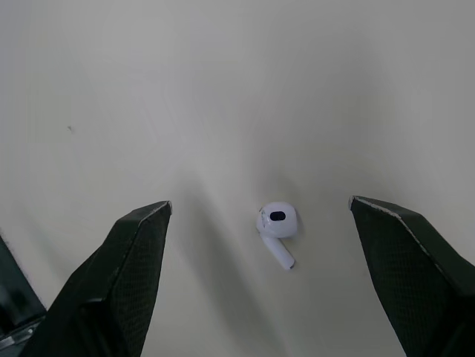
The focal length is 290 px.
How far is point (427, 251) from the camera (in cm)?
6.4
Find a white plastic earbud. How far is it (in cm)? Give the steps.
Location: (277, 216)
Edge pixels: (277, 202), (277, 259)
Apparent size = 259 - 202 = 57 px
Physical size ≈ 2.7 cm
Depth = focal length × physical size / apparent size = 290 × 2.7 / 57 = 13.7 cm
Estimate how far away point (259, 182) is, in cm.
13.0
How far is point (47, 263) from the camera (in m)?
0.144
